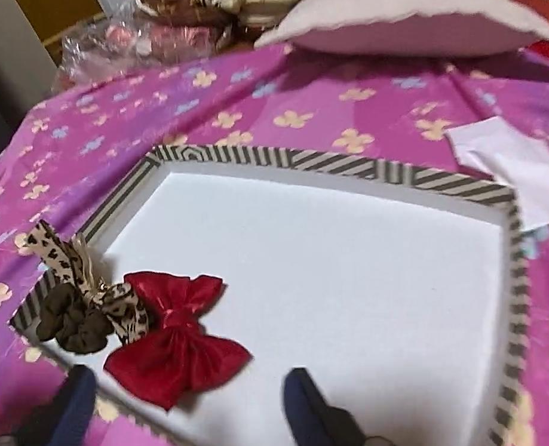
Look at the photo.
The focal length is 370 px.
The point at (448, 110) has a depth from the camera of 36.8 centimeters.
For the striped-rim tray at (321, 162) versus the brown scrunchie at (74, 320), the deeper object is the striped-rim tray.
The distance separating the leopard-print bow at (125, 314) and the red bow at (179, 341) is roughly 5.0 centimeters.
